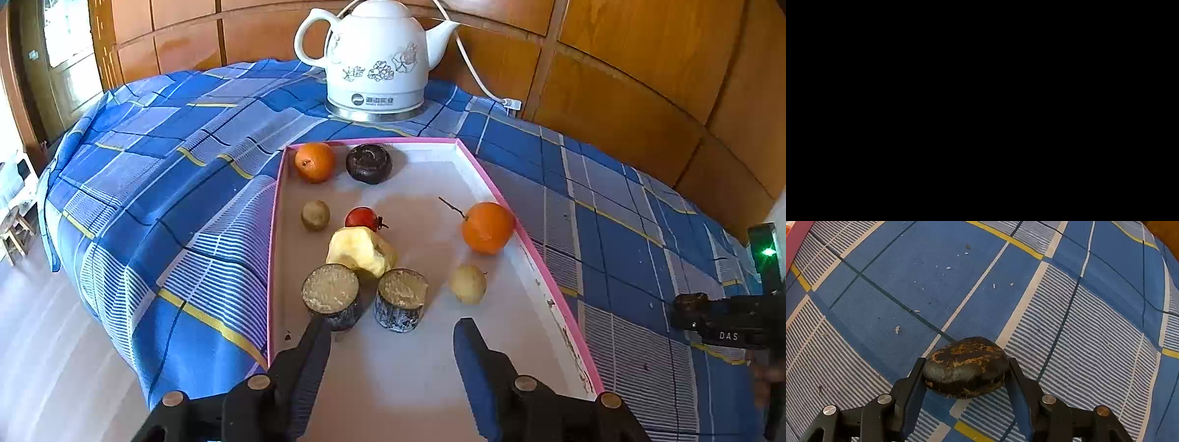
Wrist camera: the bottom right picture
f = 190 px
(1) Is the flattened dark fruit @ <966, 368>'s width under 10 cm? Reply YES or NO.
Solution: YES
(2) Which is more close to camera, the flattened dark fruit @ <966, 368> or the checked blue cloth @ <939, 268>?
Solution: The flattened dark fruit is the nearer one.
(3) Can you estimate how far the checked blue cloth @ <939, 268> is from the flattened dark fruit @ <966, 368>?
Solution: Close to 9.3 cm.
